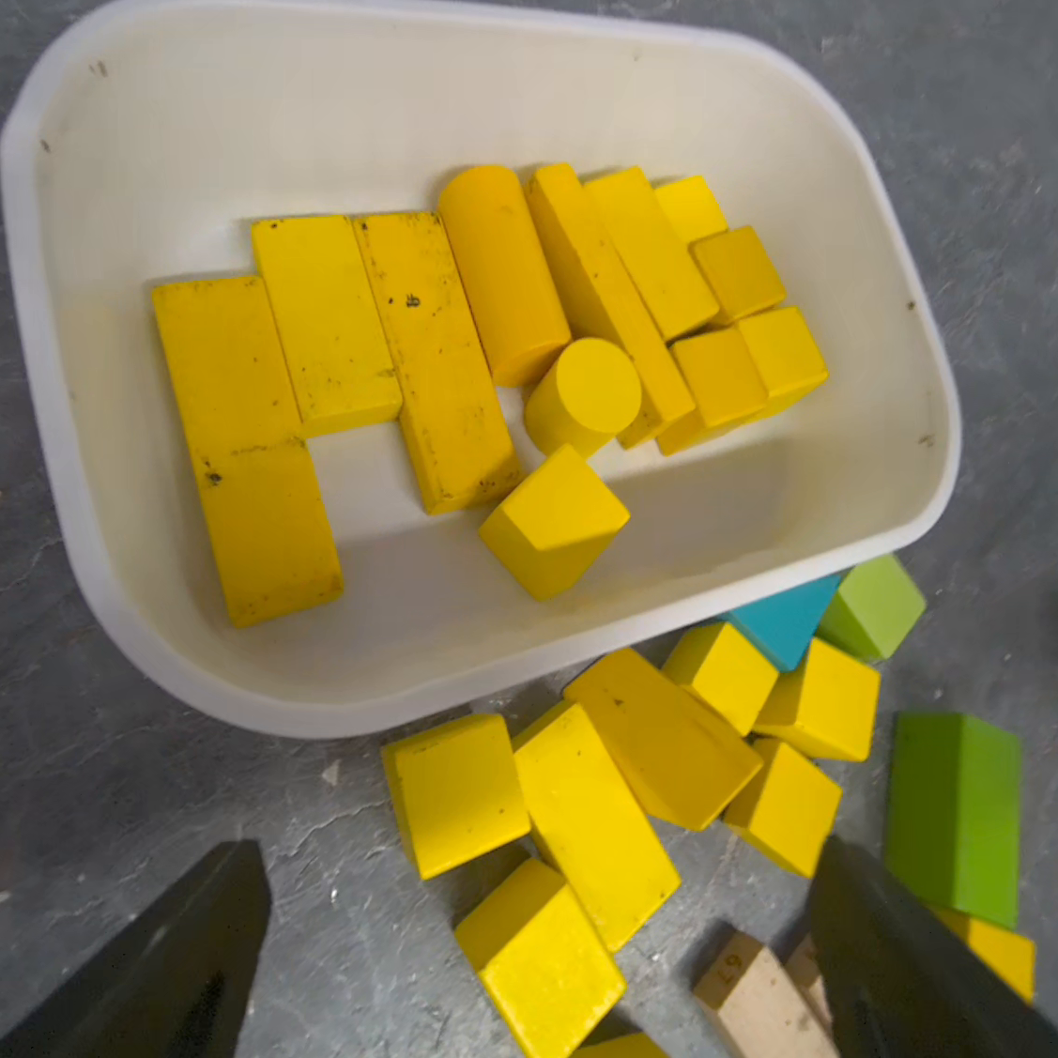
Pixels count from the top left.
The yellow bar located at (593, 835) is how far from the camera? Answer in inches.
7.2

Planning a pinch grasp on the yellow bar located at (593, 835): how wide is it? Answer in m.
0.030

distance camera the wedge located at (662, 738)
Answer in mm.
187

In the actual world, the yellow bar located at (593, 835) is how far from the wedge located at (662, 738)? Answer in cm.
3.3

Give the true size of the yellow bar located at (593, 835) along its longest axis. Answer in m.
0.062

